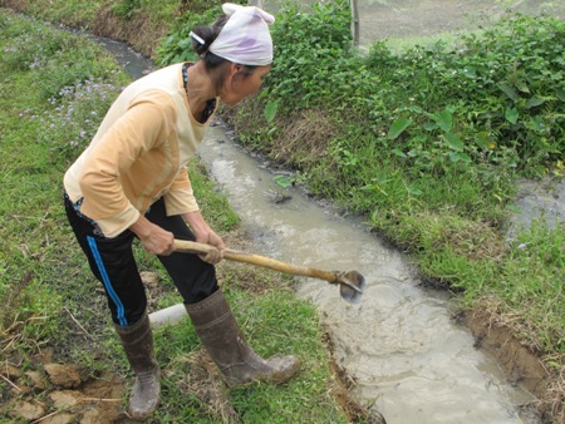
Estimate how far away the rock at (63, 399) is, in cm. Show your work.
Edges: (50, 398), (78, 398)
True size: about 14.7 cm
Size in the image = 78 - 50 = 28 px
Focal length: about 540 px
Distance = focal length * true size / size in the image = 540 * 14.7 / 28 = 283.5 cm
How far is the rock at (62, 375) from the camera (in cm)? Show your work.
Edges: (46, 374), (81, 377)
True size: about 18.4 cm
Size in the image = sqrt((81 - 46)^2 + (377 - 374)^2) = 35 px
Distance = focal length * true size / size in the image = 540 * 18.4 / 35 = 283.9 cm
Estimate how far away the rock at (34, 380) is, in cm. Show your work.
Edges: (29, 370), (43, 390)
True size: about 12.8 cm
Size in the image = sqrt((43 - 29)^2 + (390 - 370)^2) = 24 px
Distance = focal length * true size / size in the image = 540 * 12.8 / 24 = 288.0 cm
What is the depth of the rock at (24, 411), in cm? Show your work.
Edges: (9, 409), (45, 411)
True size: about 18.1 cm
Size in the image = sqrt((45 - 9)^2 + (411 - 409)^2) = 36 px
Distance = focal length * true size / size in the image = 540 * 18.1 / 36 = 271.5 cm
